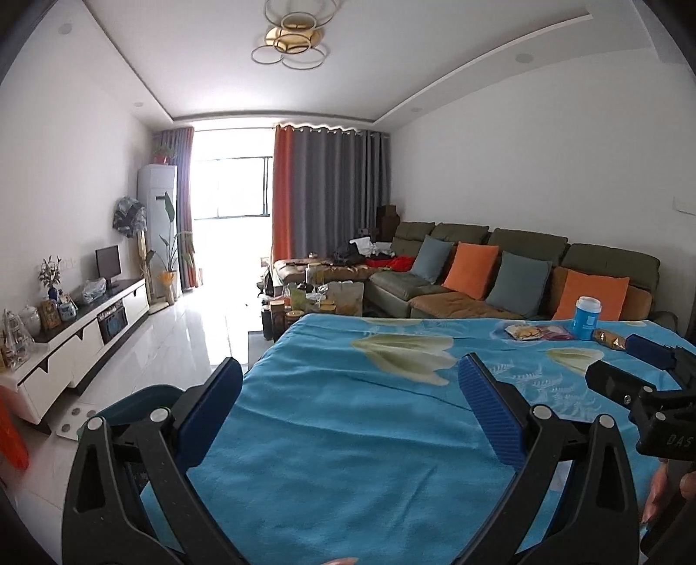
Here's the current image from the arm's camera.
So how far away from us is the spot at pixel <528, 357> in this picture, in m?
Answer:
That's 0.33 meters.
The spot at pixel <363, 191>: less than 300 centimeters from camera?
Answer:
No
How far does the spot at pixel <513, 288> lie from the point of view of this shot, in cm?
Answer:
146 centimeters.
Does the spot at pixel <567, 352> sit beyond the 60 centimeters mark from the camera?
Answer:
No
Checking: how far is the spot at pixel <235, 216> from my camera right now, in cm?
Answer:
Looks like 350 centimeters.
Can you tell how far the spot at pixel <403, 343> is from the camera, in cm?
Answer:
40 centimeters.
